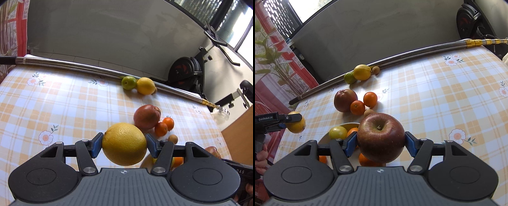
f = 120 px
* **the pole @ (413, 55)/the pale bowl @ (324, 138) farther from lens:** the pole
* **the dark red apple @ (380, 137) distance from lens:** 0.112 m
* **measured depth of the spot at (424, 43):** 1.238 m
